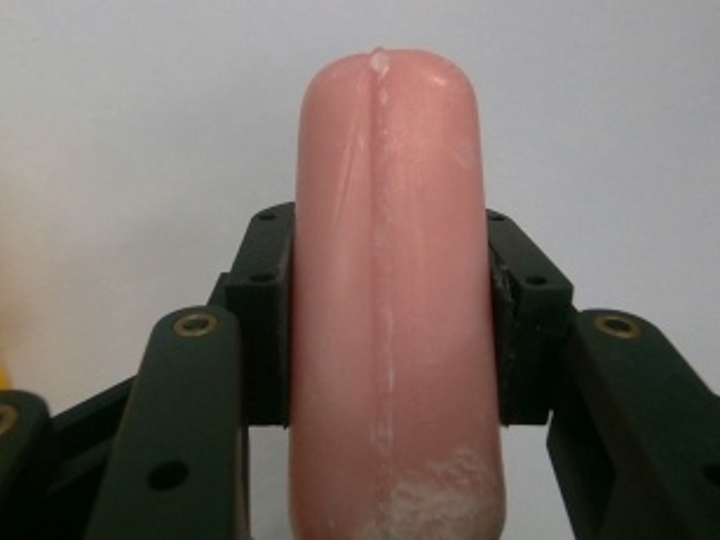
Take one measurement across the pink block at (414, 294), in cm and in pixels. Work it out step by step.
Actual span ≈ 3.3 cm
Endpoints: (294, 294), (488, 294)
Span in pixels = 488 - 294 = 194 px
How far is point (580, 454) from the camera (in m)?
0.073
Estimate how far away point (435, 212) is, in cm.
8.4
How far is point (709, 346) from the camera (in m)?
0.202
